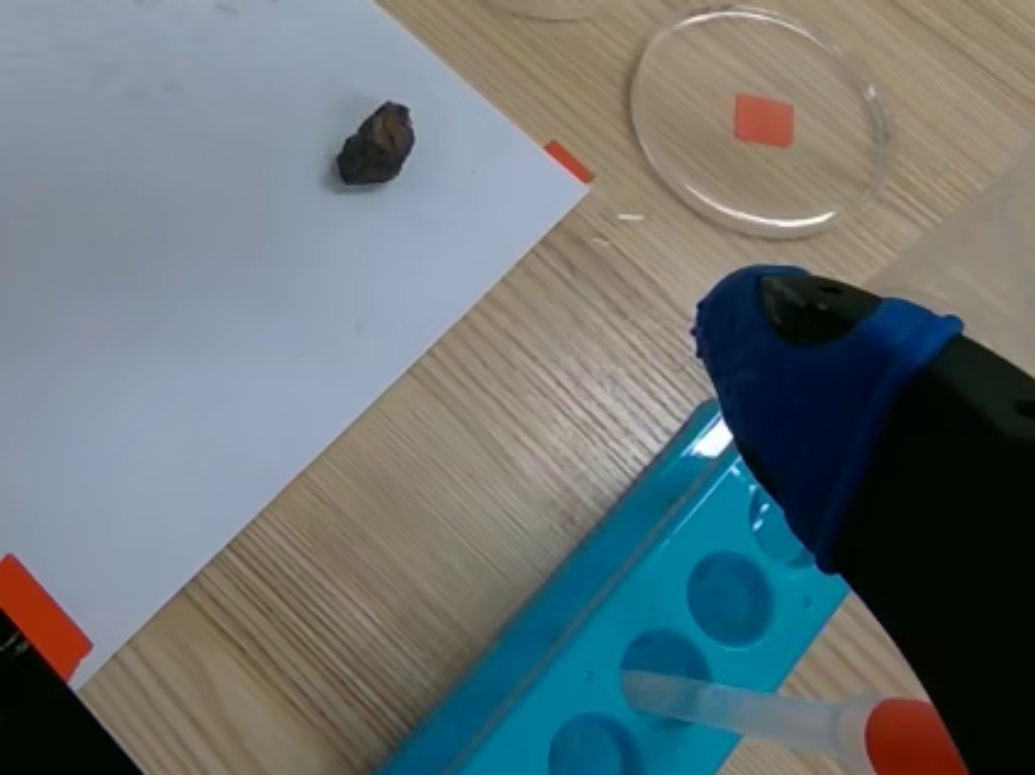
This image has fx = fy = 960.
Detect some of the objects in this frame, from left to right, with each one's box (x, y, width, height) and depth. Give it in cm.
1. dark rock: [336, 102, 78, 83]; 29.1 cm
2. clear petri dish: [631, 5, 258, 234]; 33.6 cm

